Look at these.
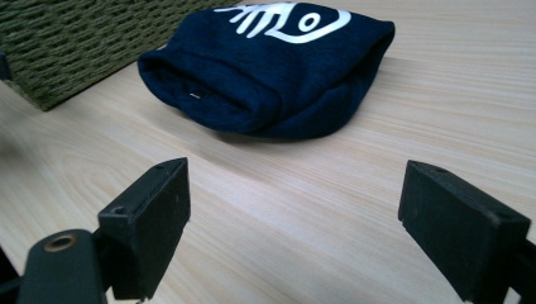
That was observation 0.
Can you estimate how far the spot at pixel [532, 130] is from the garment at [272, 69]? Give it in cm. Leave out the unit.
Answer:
17.7
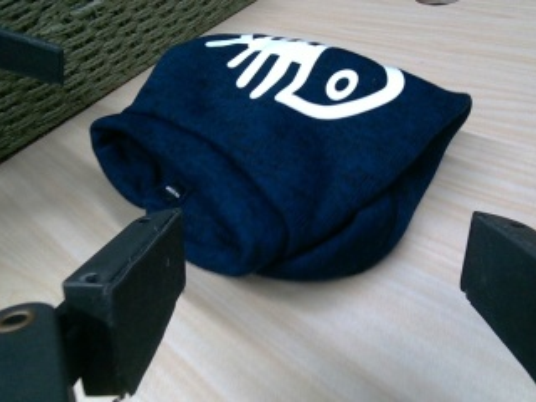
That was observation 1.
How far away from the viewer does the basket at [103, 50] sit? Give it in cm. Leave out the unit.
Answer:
35.1
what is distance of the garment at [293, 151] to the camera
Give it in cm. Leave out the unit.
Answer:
19.3
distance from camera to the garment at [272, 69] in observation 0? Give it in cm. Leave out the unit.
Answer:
21.1
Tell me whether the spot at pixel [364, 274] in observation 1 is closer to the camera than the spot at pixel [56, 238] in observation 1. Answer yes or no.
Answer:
yes
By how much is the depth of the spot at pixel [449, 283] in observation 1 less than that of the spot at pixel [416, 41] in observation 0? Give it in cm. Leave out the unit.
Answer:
11.3
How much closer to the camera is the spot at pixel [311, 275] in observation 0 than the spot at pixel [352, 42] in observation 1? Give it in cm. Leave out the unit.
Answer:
20.2
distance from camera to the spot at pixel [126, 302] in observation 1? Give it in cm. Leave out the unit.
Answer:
6.9
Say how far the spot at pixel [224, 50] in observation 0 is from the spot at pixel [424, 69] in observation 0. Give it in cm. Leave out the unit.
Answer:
18.2
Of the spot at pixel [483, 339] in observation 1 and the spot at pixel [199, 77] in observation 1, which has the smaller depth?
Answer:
spot at pixel [483, 339] in observation 1
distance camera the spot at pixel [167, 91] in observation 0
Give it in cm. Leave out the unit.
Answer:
23.9
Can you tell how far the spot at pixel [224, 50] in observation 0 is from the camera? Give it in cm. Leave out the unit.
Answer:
25.1
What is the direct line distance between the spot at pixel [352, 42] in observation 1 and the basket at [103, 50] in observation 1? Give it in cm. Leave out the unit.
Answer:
23.6
